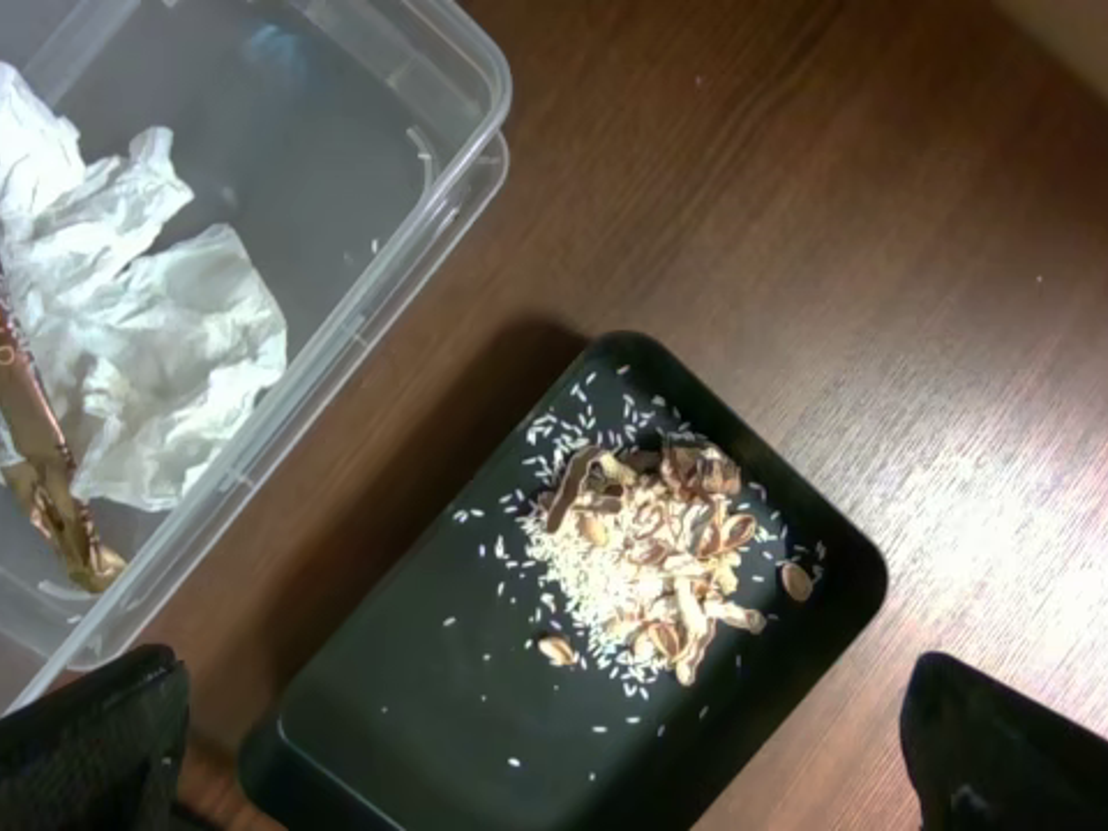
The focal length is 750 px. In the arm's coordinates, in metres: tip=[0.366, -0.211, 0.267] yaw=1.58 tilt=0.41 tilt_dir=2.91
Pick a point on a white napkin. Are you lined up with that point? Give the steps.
White napkin: at (155, 331)
Spot straight below the gripper: (486, 469)
Error right in the picture ≈ -0.143 m
Error up in the picture ≈ 0.063 m
Picture right, in the arm's axes = (cos(yaw), sin(yaw)) = (cos(1.58), sin(1.58)) = (-0.009, 1.000)
Picture up, in the arm's axes = (-sin(yaw), cos(yaw)) = (-1.000, -0.009)
Move = error right * picture right + error up * picture up = -0.143 * (-0.009, 1.000) + 0.063 * (-1.000, -0.009) = (-0.062, -0.144) m
Target = tip + move = (0.366, -0.211) + (-0.062, -0.144) = (0.304, -0.355) m
Length of the move = sqrt((-0.062)^2 + (-0.144)^2) = 0.157 m
Lined up (within 0.02 m)? 0.157 >= 0.02, so no
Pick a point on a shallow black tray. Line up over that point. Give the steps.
Shallow black tray: at (395, 730)
Spot straight below the gripper: (486, 469)
Error right in the picture ≈ -0.044 m
Error up in the picture ≈ -0.130 m
Picture right, in the arm's axes = (cos(yaw), sin(yaw)) = (cos(1.58), sin(1.58)) = (-0.009, 1.000)
Picture up, in the arm's axes = (-sin(yaw), cos(yaw)) = (-1.000, -0.009)
Move = error right * picture right + error up * picture up = -0.044 * (-0.009, 1.000) + (-0.130) * (-1.000, -0.009) = (0.130, -0.043) m
Target = tip + move = (0.366, -0.211) + (0.130, -0.043) = (0.496, -0.254) m
Length of the move = sqrt(0.130^2 + (-0.043)^2) = 0.137 m
Lined up already (within 0.02 m)? 0.137 >= 0.02, so no
